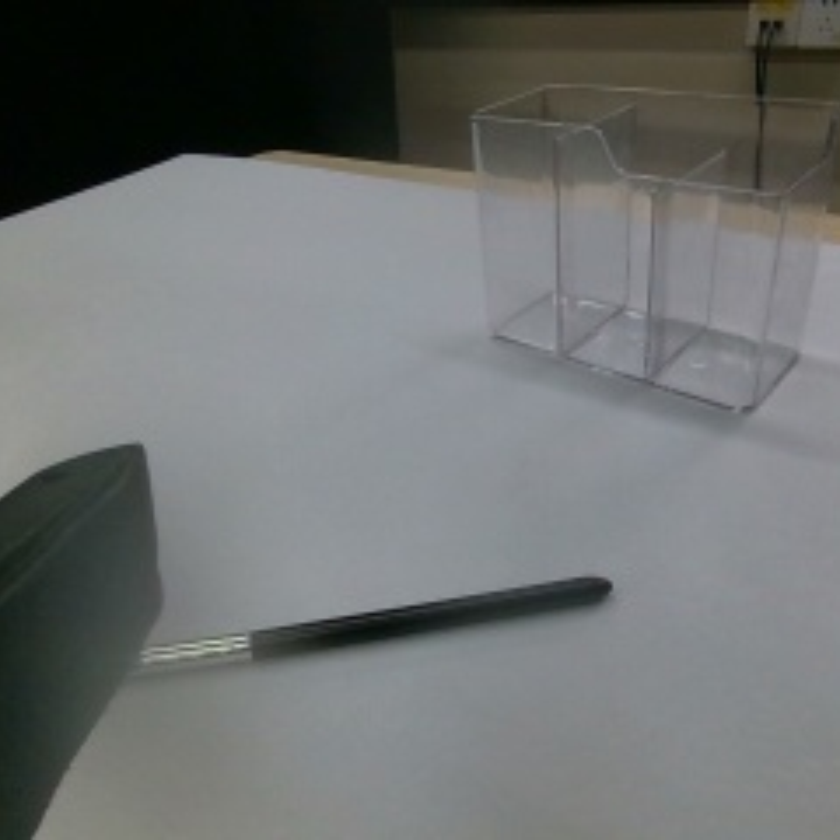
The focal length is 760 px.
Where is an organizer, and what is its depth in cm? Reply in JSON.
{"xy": [652, 187], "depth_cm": 26.4}
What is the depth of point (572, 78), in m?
1.562
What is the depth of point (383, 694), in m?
0.198
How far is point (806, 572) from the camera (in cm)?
21.9
